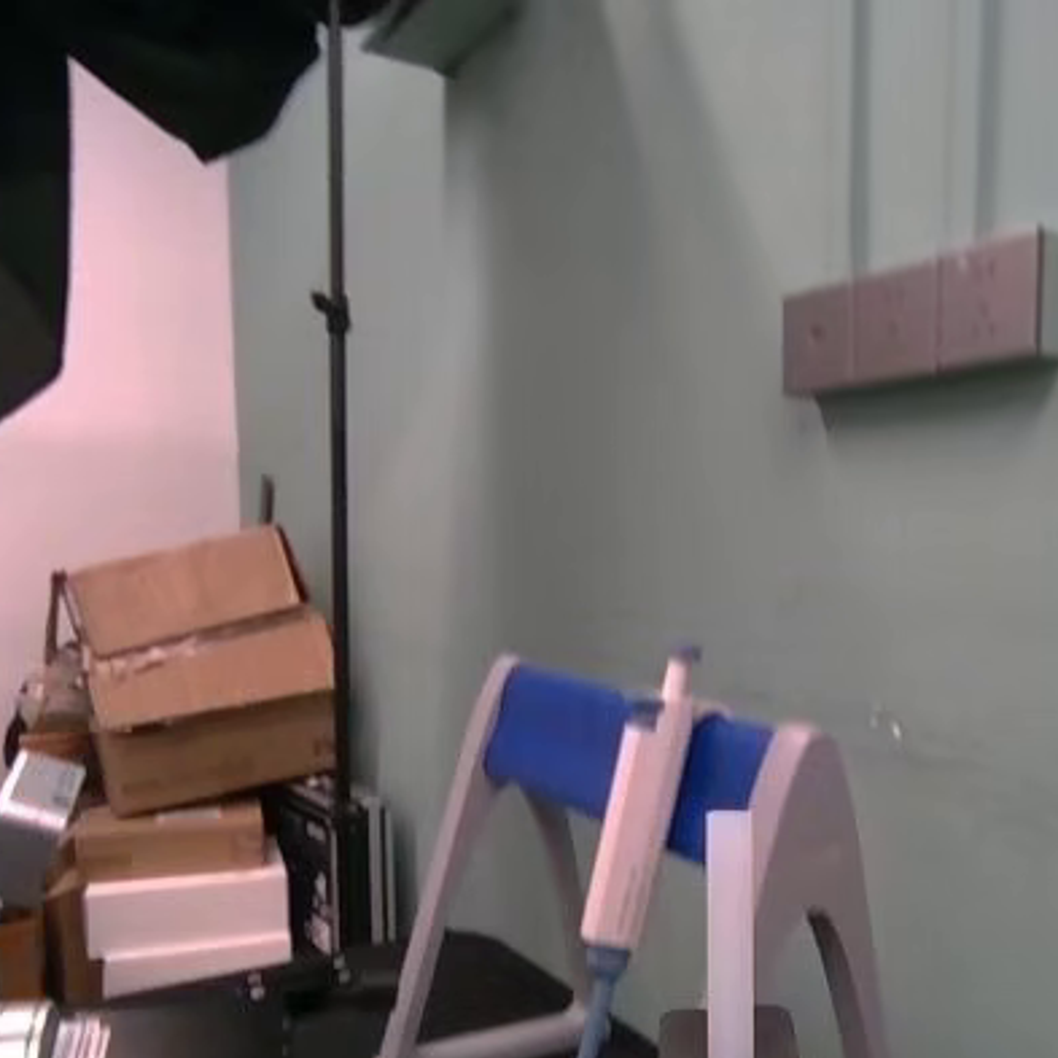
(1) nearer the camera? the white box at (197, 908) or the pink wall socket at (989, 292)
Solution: the pink wall socket
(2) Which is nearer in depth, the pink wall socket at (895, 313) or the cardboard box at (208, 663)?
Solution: the pink wall socket
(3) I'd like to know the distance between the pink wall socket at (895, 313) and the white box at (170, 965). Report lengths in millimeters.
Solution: 1501 mm
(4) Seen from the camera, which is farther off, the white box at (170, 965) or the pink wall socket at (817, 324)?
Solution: the white box
